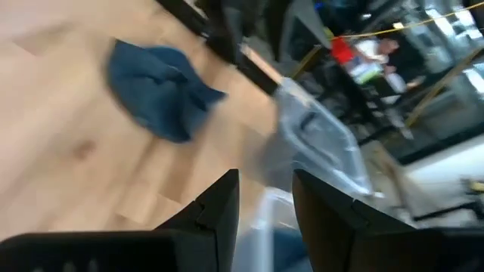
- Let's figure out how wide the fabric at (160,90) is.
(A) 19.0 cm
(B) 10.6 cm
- A
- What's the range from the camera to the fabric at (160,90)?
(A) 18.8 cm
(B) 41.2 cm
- B
